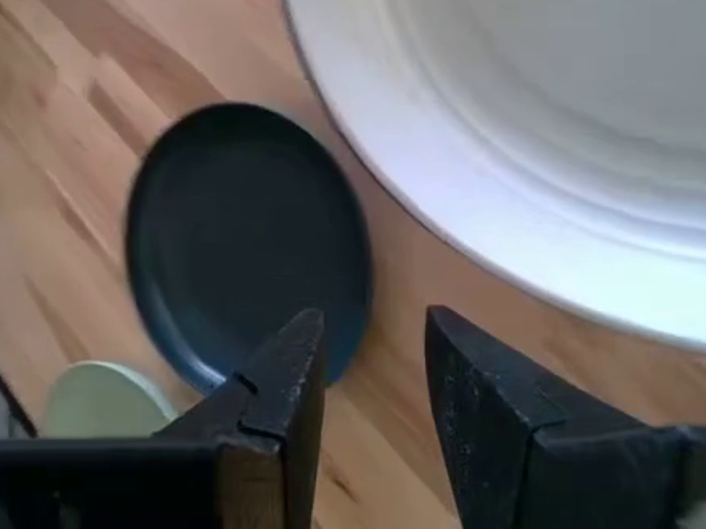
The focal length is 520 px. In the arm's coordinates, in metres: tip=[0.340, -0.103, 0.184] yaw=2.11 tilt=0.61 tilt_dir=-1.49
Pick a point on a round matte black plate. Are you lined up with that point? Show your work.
Round matte black plate: at (246, 225)
Going straight down, the gripper lands at: (542, 246)
Error right in the image ≈ -0.186 m
Error up in the image ≈ 0.004 m
Image right, in the arm's axes = (cos(yaw), sin(yaw)) = (cos(2.11), sin(2.11)) = (-0.513, 0.858)
Image up, in the arm's axes = (-sin(yaw), cos(yaw)) = (-0.858, -0.513)
Move = error right × image right + error up × image up = -0.186 × (-0.513, 0.858) + 0.004 × (-0.858, -0.513) = (0.092, -0.162) m
Goal = tip + move = (0.340, -0.103) + (0.092, -0.162) = (0.432, -0.265) m
Length of the move = √(0.092² + (-0.162)²) = 0.186 m
Lined up (within 0.02 m)? 0.186 ≥ 0.02, so no
